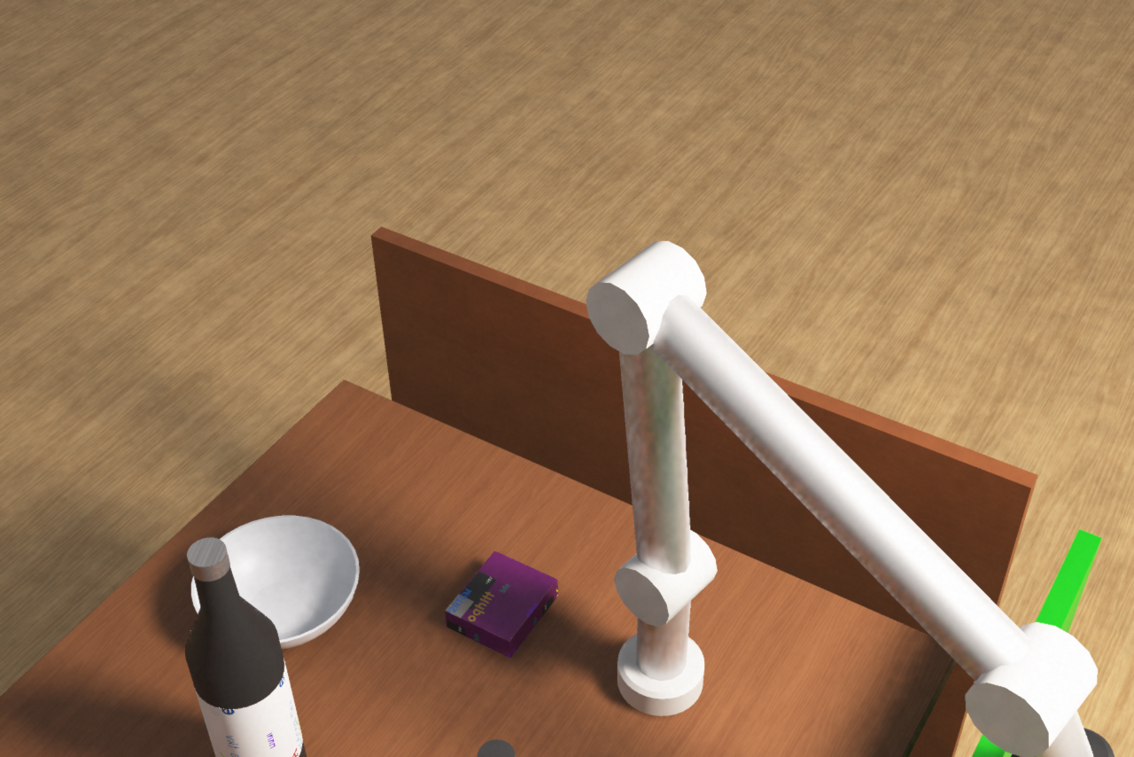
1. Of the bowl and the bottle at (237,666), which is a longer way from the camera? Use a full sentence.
In terms of distance to the camera, between the bowl and the bottle at (237,666) the larger belongs to the bowl.
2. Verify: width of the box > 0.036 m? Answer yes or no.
Yes
